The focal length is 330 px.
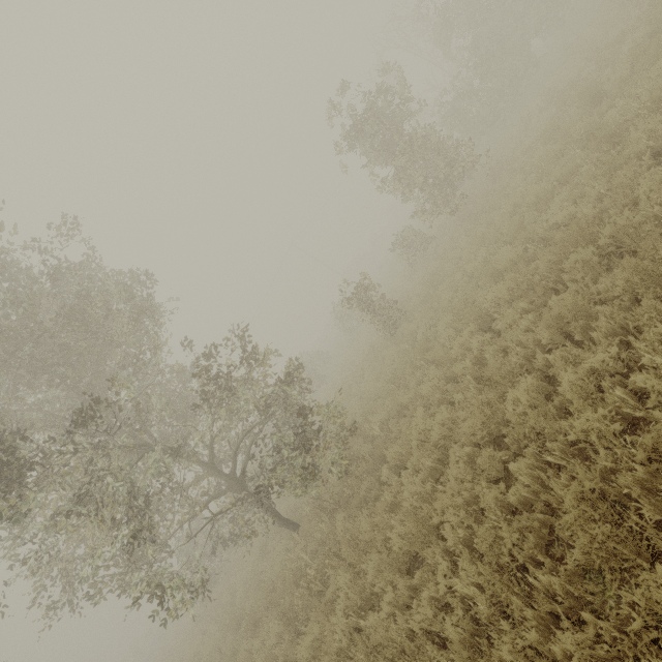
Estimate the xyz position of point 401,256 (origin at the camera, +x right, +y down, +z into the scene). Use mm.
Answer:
(3893, -4121, 18188)

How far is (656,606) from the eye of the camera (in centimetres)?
249

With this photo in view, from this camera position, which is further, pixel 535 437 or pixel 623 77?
pixel 623 77

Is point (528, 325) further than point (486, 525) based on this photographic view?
Yes

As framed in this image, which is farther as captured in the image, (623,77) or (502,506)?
(623,77)

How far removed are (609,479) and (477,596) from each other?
1.97m

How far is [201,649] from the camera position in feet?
40.7

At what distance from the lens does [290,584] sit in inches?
335

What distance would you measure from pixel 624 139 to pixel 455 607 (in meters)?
8.85

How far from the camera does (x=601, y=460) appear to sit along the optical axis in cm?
347

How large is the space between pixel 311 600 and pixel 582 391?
714 centimetres

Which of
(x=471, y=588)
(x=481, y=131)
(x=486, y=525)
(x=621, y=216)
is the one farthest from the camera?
(x=481, y=131)

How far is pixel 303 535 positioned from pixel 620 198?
1126cm

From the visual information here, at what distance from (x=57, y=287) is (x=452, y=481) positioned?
10191mm

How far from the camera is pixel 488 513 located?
427 cm

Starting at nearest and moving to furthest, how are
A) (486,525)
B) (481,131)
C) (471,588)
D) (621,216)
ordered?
(471,588) → (486,525) → (621,216) → (481,131)

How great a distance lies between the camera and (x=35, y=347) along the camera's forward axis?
8250 millimetres

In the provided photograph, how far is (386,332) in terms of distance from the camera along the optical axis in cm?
1402

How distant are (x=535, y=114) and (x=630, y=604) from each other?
16582 mm

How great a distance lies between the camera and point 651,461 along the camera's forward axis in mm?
3332

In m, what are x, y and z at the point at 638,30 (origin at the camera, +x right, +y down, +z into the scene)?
(7.92, -7.73, 8.52)

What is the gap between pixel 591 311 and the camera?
4859mm
